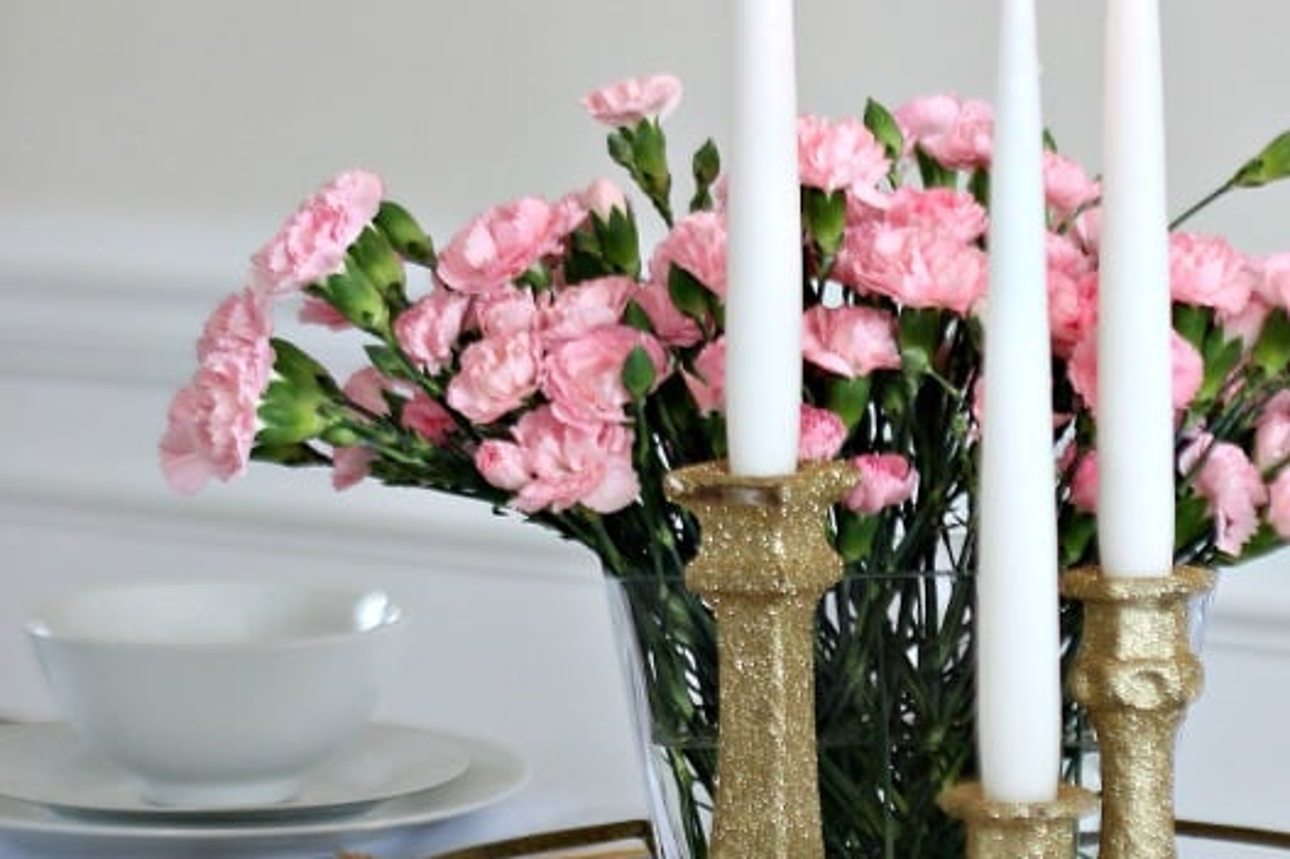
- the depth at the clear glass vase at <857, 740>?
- 46.0 inches
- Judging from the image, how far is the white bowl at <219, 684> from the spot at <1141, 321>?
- 19.5 inches
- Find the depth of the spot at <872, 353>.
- 45.0 inches
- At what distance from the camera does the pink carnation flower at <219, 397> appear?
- 47.1 inches
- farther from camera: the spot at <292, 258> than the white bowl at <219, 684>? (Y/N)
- N
